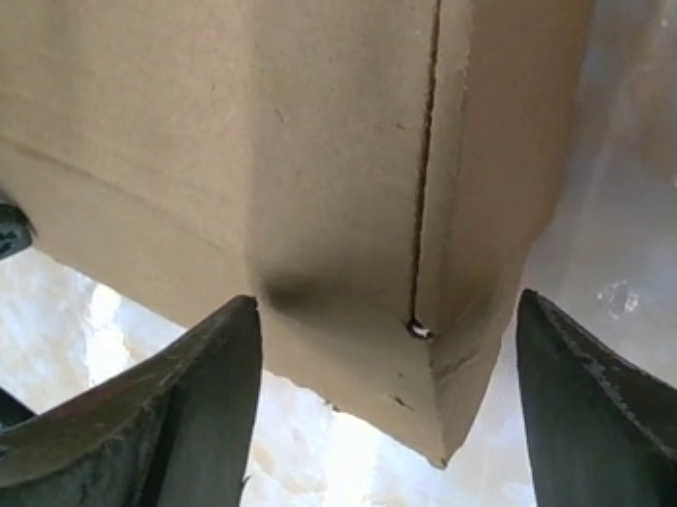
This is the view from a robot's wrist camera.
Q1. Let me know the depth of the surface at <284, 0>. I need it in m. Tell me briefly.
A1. Roughly 0.119 metres from the viewpoint.

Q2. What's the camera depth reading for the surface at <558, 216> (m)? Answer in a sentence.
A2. It's 0.159 metres away.

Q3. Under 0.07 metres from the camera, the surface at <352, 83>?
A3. Nope

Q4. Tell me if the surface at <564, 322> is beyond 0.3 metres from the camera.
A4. Nope

